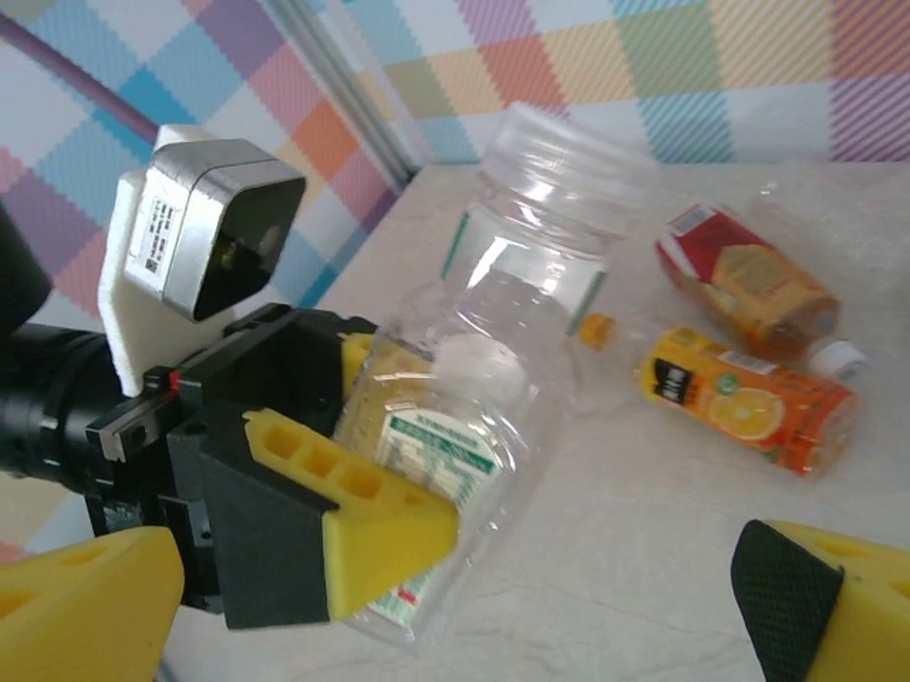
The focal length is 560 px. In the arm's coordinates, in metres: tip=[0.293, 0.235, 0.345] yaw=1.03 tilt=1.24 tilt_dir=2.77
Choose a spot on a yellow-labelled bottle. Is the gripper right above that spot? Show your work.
Yellow-labelled bottle: pixel (788, 415)
Spot straight below the gripper: below the picture
Offset right in the picture ≈ 0.098 m
Offset up in the picture ≈ 0.161 m
Picture right, in the arm's axes = (cos(yaw), sin(yaw)) = (cos(1.03), sin(1.03)) = (0.515, 0.857)
Picture up, in the arm's axes = (-sin(yaw), cos(yaw)) = (-0.857, 0.515)
Move = offset right × picture right + offset up × picture up = 0.098 × (0.515, 0.857) + 0.161 × (-0.857, 0.515) = (-0.088, 0.167) m
New position = tip + move = (0.293, 0.235) + (-0.088, 0.167) = (0.205, 0.402) m
Distance to move = √((-0.088)² + 0.167²) = 0.189 m
Lined up (within 0.02 m)? 0.189 ≥ 0.02, so no
